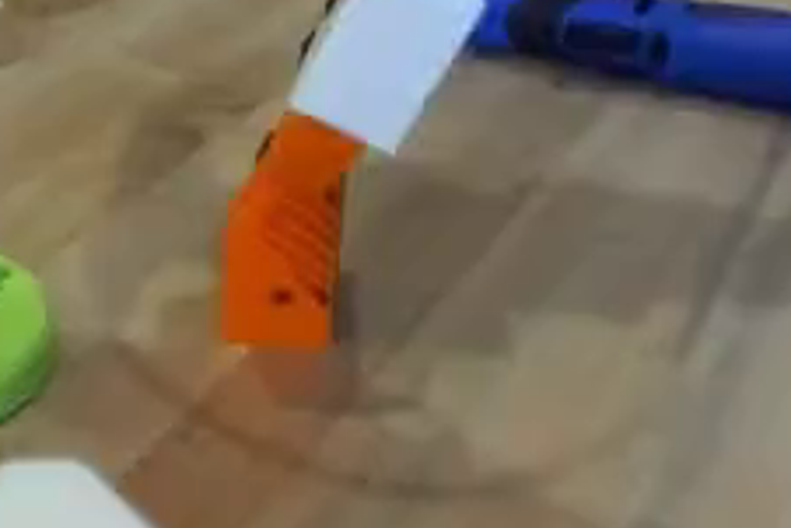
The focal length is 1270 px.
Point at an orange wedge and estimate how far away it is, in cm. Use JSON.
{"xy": [285, 236], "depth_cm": 43.0}
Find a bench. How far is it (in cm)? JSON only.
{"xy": [726, 365], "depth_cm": 46.4}
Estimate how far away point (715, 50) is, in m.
0.610
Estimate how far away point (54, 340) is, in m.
0.431
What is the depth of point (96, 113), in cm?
57.9
